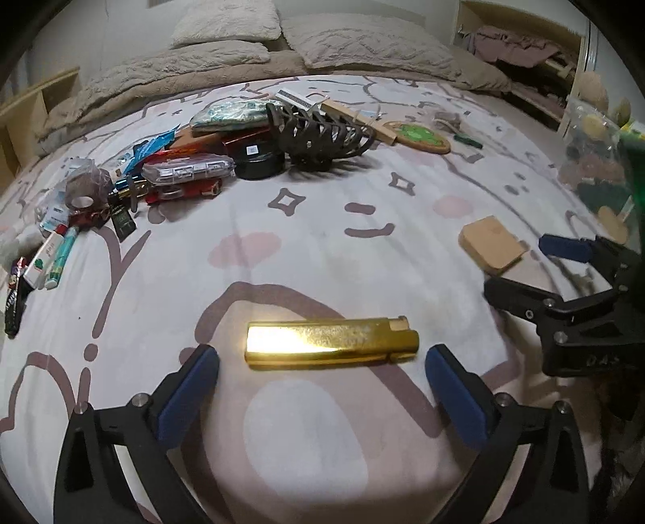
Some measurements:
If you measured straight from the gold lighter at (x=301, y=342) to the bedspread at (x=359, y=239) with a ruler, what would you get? roughly 7.8 cm
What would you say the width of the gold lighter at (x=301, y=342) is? roughly 2.1 cm
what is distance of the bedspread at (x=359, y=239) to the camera roughly 15.2 cm
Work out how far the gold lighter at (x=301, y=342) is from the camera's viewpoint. roughly 10.3 cm
